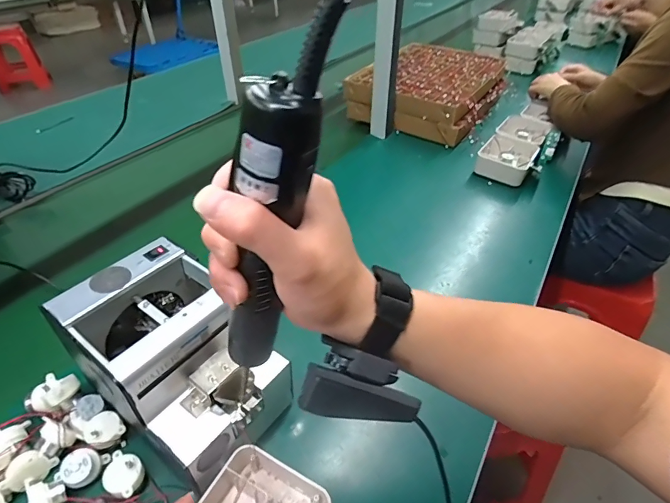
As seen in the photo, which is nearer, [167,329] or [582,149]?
[167,329]

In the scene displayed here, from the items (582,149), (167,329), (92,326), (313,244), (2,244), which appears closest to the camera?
(313,244)

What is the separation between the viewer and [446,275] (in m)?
0.603

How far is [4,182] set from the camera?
729 mm

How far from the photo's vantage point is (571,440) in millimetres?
290

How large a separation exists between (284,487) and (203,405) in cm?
11.0

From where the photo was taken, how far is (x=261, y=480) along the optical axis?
378mm

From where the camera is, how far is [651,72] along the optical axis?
0.687 metres

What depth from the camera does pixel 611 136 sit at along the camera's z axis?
0.865 m

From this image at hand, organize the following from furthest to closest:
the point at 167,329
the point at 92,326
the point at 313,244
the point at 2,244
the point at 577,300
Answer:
the point at 577,300, the point at 2,244, the point at 92,326, the point at 167,329, the point at 313,244

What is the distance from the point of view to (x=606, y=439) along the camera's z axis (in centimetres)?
28.2

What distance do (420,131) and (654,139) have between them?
45.8cm

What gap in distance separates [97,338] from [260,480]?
0.202 meters

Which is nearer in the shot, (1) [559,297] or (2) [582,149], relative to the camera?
(2) [582,149]

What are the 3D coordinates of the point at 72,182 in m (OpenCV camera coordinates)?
(-0.487, -0.129, 0.748)

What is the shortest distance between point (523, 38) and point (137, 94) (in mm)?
1167

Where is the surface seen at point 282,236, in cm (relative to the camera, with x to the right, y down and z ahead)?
(-2.6, -0.8, 20.1)

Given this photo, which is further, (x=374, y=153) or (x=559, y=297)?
(x=559, y=297)

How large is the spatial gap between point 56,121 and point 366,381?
3.798 feet

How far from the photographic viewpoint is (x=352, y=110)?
985 millimetres

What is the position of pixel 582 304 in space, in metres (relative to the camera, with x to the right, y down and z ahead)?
(0.609, 0.129, 0.991)

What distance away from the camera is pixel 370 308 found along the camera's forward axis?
24.5 cm

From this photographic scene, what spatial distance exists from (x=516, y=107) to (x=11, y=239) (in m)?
1.157
